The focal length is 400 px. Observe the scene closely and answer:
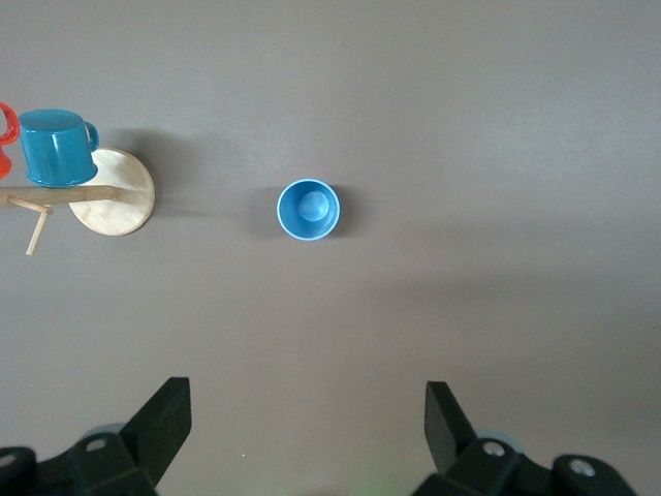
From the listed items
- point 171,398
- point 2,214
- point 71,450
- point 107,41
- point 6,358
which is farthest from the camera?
point 6,358

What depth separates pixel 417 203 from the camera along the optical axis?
0.61m

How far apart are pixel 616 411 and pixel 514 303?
0.27 meters

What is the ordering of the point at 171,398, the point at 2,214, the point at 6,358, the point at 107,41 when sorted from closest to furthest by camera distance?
1. the point at 171,398
2. the point at 107,41
3. the point at 2,214
4. the point at 6,358

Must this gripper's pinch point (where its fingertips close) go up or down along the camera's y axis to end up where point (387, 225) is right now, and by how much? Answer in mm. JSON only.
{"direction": "up", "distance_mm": 103}

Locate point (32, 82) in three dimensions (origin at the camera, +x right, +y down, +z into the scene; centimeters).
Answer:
(-44.0, -24.9, 58.0)

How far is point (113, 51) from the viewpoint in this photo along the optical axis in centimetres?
57.2

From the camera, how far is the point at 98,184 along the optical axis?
0.59 m

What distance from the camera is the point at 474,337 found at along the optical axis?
0.65 meters

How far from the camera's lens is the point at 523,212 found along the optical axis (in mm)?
609

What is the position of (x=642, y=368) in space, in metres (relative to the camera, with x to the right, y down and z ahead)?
(0.509, 0.191, 0.653)

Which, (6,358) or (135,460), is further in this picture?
(6,358)

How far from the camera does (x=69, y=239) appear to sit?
621 mm

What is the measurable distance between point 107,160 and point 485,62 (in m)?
0.57

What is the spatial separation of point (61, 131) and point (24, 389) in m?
0.48

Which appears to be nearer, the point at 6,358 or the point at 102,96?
the point at 102,96

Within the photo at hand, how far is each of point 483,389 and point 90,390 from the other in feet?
2.16

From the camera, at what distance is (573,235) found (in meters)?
0.61

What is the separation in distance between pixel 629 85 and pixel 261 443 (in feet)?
2.63

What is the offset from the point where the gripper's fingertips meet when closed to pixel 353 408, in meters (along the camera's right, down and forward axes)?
(0.044, 0.200, 0.505)

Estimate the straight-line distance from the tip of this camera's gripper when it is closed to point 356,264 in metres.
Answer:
0.47

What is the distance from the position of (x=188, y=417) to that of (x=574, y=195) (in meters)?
0.64

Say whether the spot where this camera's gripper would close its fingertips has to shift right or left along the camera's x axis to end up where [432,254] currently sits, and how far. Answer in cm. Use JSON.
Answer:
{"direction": "right", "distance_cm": 16.3}

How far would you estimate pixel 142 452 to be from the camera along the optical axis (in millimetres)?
115

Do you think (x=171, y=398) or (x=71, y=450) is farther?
(x=171, y=398)

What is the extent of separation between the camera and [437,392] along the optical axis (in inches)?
5.48

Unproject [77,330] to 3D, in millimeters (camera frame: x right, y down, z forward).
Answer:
(-417, 127, 648)
